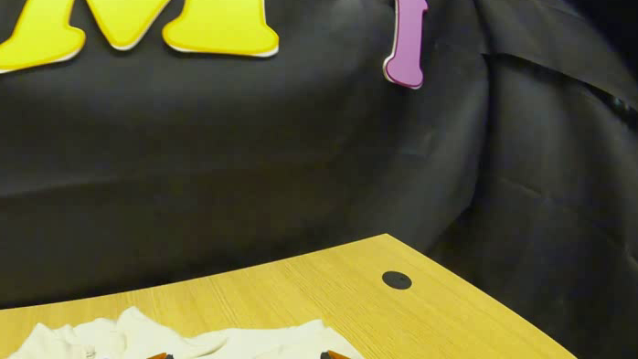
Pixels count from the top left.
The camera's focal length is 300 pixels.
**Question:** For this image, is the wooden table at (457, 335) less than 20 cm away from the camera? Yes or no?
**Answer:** No.

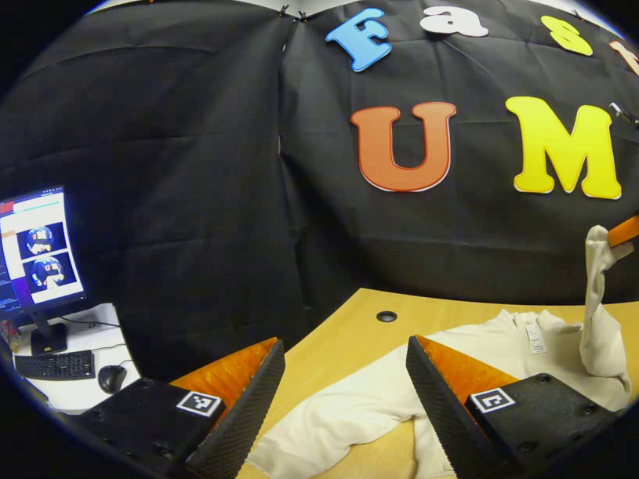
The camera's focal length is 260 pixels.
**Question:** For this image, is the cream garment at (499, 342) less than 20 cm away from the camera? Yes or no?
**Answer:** No.

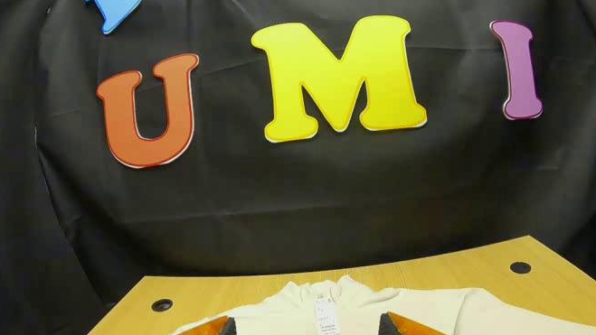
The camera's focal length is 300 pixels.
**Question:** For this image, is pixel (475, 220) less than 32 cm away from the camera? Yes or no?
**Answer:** No.

